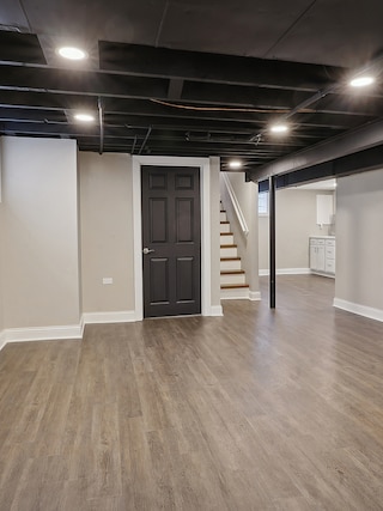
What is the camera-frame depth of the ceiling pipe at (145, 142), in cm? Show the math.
Opposite edges: (151, 126), (139, 155)
Real size across the line of sight ~ 35.5 cm
Apparent size = sqrt((151 - 139)**2 + (155 - 126)**2) = 31 px
Focal length ~ 400 px
Distance = focal length * real size / apparent size = 400 * 35.5 / 31 = 458.1 cm
